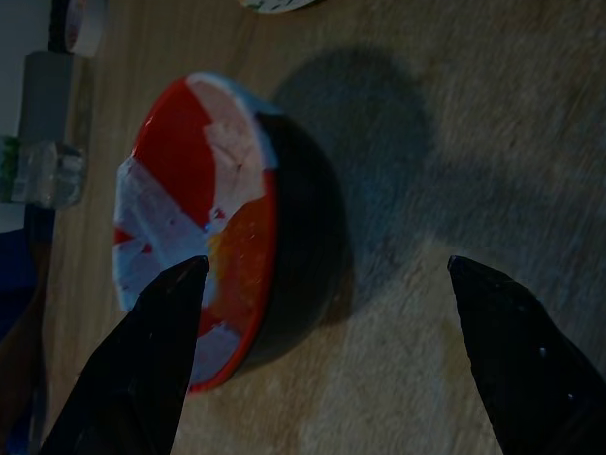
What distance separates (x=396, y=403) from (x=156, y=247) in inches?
5.37

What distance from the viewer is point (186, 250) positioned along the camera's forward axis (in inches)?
8.50

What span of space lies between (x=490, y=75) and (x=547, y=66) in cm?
1.7

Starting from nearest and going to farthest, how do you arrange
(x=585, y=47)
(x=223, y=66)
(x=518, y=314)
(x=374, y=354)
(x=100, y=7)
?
(x=518, y=314)
(x=585, y=47)
(x=374, y=354)
(x=223, y=66)
(x=100, y=7)

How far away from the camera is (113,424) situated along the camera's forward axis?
0.065 meters

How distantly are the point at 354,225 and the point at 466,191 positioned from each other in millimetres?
50

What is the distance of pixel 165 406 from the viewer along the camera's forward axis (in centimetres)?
8.0

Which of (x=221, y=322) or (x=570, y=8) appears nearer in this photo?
(x=570, y=8)

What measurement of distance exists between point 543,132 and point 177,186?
163 mm

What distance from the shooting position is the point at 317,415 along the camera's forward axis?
0.183 metres

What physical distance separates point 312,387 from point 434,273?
0.083 meters

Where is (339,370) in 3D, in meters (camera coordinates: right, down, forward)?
(0.016, 0.062, 0.175)

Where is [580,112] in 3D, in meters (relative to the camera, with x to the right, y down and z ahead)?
(0.079, -0.033, 0.114)

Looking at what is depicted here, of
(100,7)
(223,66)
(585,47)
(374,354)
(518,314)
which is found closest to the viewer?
(518,314)

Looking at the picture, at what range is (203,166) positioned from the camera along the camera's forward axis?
0.683 ft

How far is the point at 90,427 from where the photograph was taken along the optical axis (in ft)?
0.199

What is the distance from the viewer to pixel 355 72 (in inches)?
6.99

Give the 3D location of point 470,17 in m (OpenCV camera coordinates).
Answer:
(0.058, -0.073, 0.140)

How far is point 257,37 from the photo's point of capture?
9.30 inches

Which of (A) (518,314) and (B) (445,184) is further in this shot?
(B) (445,184)

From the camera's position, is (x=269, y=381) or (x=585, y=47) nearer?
(x=585, y=47)

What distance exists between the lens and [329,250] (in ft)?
0.454

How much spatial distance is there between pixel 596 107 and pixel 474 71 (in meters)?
0.040
